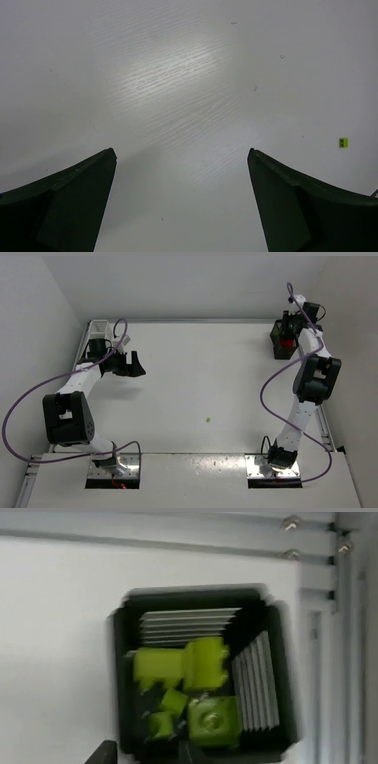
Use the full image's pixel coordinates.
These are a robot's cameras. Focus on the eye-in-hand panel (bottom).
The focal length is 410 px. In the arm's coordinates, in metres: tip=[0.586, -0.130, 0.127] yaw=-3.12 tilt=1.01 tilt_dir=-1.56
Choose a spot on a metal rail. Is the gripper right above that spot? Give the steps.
Metal rail: at (75, 526)
Going straight down, the gripper lands at: (145, 752)
Gap right in the picture ≈ -0.053 m
Gap up in the picture ≈ 0.172 m
Picture right, in the arm's axes = (cos(yaw), sin(yaw)) = (cos(-3.12), sin(-3.12)) = (-1.000, -0.022)
Picture up, in the arm's axes = (-sin(yaw), cos(yaw)) = (0.022, -1.000)
Move = gap right × picture right + gap up × picture up = -0.053 × (-1.000, -0.022) + 0.172 × (0.022, -1.000) = (0.057, -0.171) m
Goal = tip + move = (0.586, -0.130) + (0.057, -0.171) = (0.643, -0.301) m
Distance to move = √(0.057² + (-0.171)²) = 0.180 m
Lined up (within 0.02 m)? 0.180 ≥ 0.02, so no
